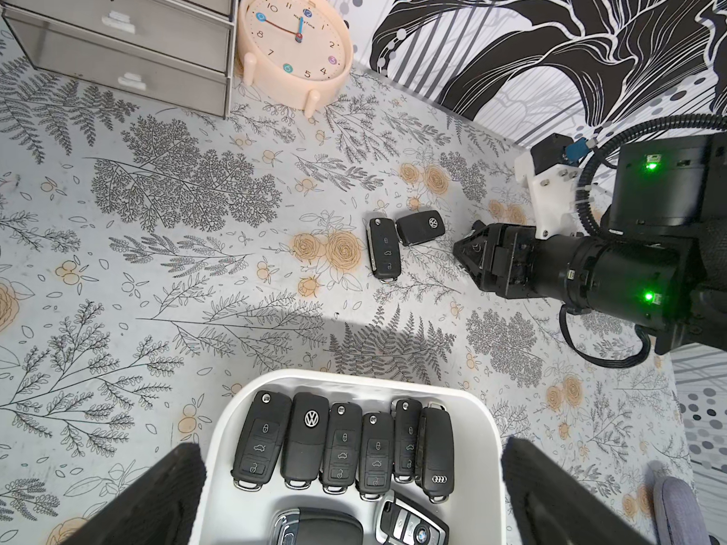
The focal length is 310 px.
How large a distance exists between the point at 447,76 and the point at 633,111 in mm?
304

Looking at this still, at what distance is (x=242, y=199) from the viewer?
0.30 metres

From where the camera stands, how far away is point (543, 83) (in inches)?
18.37

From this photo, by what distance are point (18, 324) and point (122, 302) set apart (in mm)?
63

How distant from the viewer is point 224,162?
30.3 cm

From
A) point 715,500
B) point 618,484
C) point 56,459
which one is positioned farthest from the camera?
point 715,500

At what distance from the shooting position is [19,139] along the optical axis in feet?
0.77

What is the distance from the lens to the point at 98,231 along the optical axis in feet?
0.80

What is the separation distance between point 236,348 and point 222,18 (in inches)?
9.51

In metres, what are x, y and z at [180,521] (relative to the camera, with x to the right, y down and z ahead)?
(-0.050, 0.063, 0.081)

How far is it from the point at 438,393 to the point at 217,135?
1.022ft

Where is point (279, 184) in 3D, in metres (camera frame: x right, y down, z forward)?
(-0.089, -0.085, 0.324)

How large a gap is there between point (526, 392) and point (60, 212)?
512 millimetres

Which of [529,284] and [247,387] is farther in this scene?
[529,284]

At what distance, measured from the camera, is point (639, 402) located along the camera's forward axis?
50.7 cm

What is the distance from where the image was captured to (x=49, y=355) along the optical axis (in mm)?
213

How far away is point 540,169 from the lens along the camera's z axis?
317 millimetres

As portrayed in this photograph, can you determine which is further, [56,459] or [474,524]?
[474,524]

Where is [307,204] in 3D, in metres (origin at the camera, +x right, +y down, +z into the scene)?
(-0.061, -0.068, 0.333)

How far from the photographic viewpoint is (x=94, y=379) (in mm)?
221

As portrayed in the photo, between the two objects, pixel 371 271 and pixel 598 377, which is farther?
pixel 598 377

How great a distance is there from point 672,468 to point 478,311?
0.42 metres

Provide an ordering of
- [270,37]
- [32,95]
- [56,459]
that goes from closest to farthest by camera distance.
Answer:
[56,459], [32,95], [270,37]
